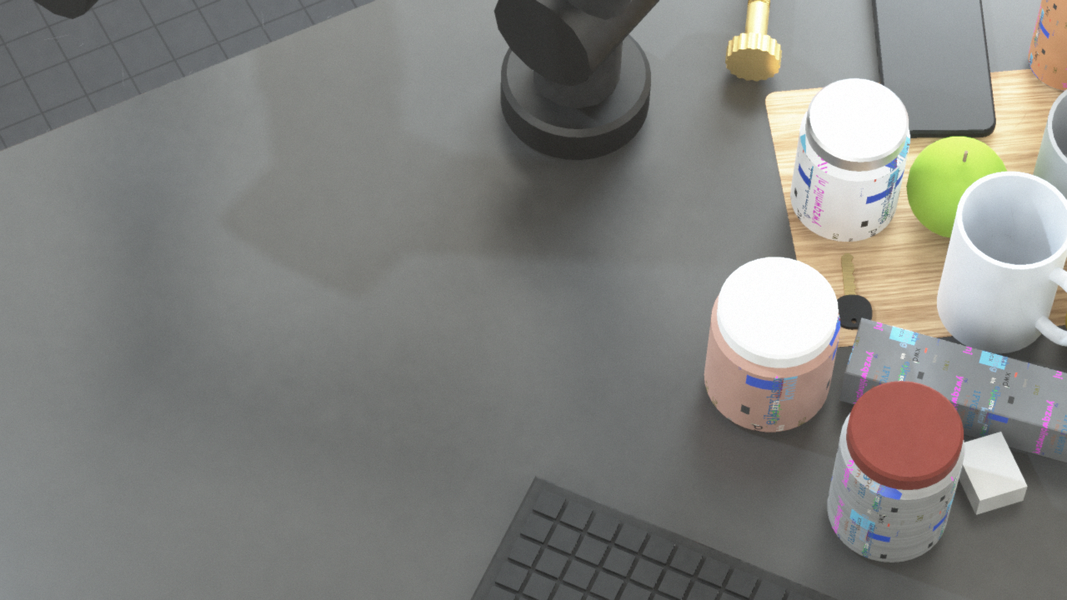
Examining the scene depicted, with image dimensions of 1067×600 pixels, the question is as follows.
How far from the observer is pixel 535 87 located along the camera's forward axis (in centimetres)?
222.1

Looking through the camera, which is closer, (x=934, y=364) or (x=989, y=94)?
(x=934, y=364)

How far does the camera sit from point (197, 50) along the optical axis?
340.6cm

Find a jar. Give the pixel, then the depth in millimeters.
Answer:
(850, 160), 2118 millimeters

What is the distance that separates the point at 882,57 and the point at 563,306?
0.30m

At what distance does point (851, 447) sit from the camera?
2.00 metres

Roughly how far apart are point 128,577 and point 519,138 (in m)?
0.42

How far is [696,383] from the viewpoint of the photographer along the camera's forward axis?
213.8 cm

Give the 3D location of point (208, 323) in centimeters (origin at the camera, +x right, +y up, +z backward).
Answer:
(-21.6, -1.6, -215.5)

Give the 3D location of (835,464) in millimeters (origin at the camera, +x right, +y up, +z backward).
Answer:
(190, -103, -2038)

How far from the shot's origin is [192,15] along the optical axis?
11.255 ft

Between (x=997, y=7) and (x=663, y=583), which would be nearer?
(x=663, y=583)

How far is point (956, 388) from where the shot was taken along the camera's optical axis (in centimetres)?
209.8

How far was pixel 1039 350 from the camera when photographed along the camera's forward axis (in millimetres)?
2157

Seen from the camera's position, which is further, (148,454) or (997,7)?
(997,7)

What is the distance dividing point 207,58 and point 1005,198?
1.44 metres

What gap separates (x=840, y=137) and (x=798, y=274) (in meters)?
0.11

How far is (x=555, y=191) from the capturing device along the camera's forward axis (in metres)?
2.22
